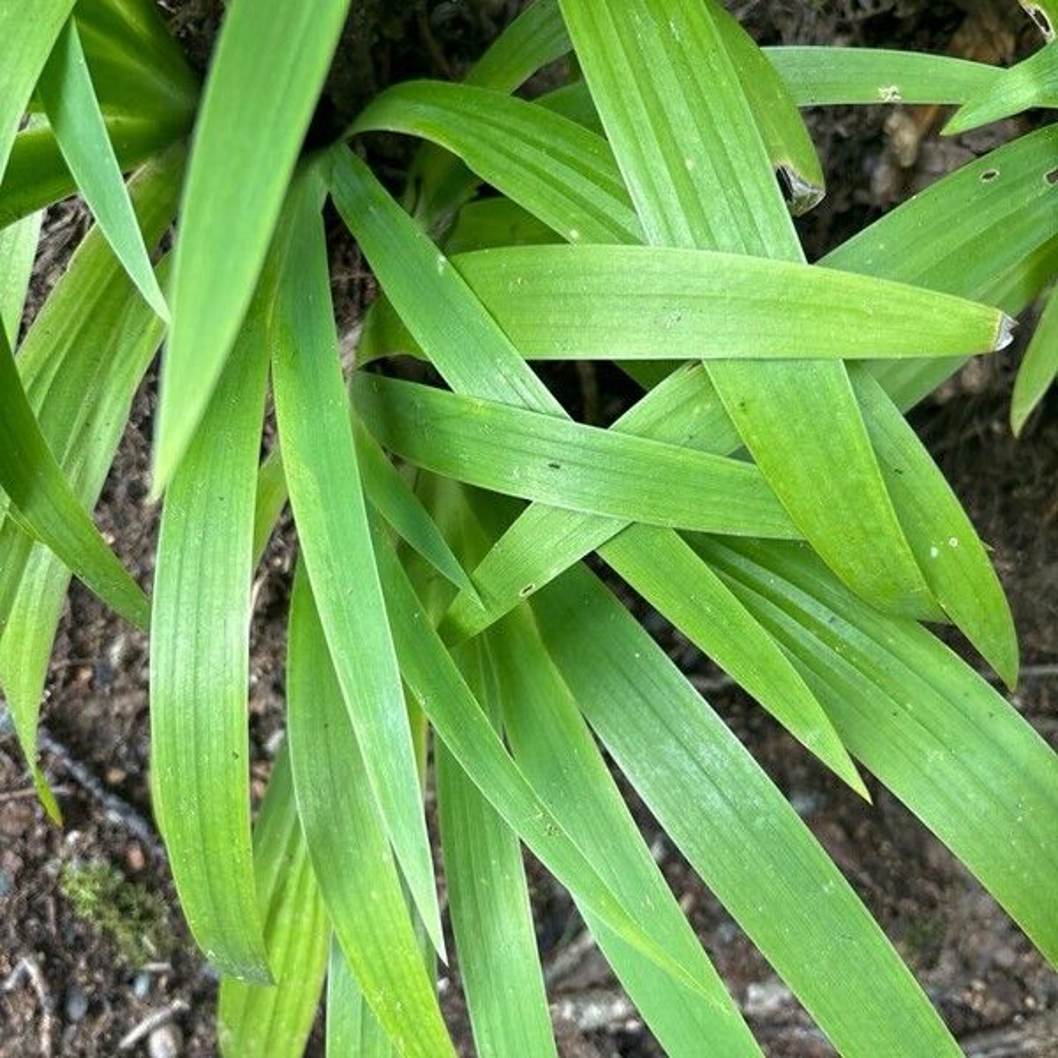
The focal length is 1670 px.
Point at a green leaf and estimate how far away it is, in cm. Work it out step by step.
Location: (341, 538)
Edges: (304, 178), (441, 951)
Size in the image = √((441 - 304)² + (951 - 178)²) = 785 px
Real size ≈ 27.0 cm
Depth = focal length × real size / size in the image = 1670 × 27.0 / 785 = 57.4 cm
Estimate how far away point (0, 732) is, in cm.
84.0
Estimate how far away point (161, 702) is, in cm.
60.1
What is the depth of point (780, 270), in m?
0.559
